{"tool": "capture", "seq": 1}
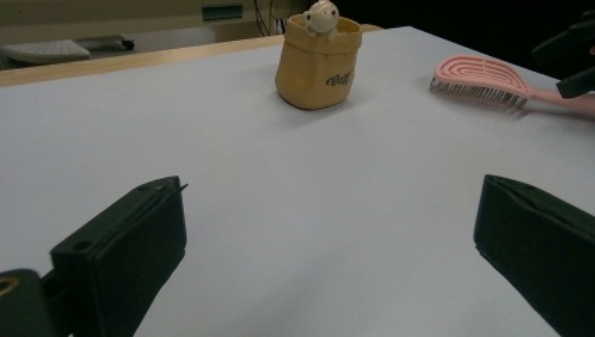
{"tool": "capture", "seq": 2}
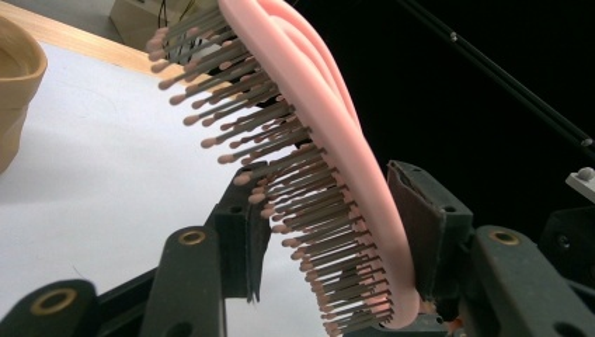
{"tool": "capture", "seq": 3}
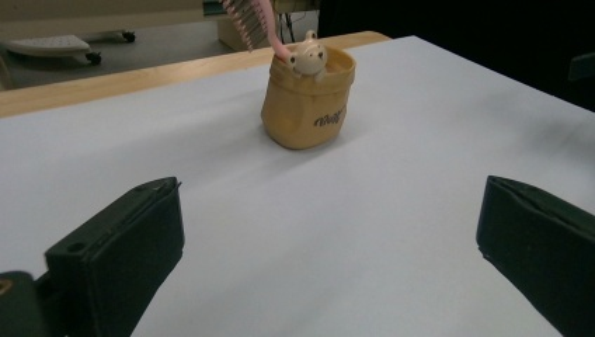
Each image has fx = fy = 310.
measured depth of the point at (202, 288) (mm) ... 186
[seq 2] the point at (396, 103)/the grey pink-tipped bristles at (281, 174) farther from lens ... point at (396, 103)
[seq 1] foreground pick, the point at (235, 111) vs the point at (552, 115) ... point at (235, 111)
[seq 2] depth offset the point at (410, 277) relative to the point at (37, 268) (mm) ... -79
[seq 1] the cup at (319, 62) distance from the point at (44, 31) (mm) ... 1302
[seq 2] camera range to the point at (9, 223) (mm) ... 169
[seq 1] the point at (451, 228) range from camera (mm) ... 215
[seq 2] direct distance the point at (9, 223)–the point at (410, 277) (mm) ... 210
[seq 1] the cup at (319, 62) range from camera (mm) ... 287
